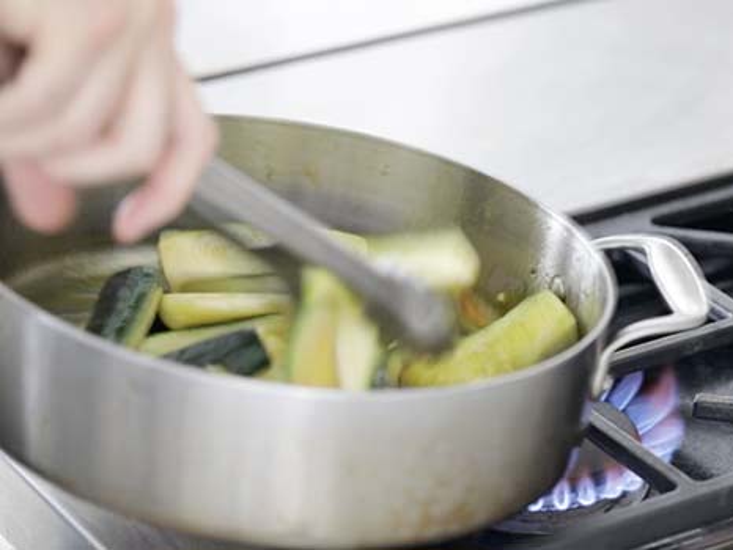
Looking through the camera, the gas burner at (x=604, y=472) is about 134.0 centimetres away.
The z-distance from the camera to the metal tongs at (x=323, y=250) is 117.1 centimetres.
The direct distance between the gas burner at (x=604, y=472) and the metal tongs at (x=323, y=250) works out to 22.3 centimetres.
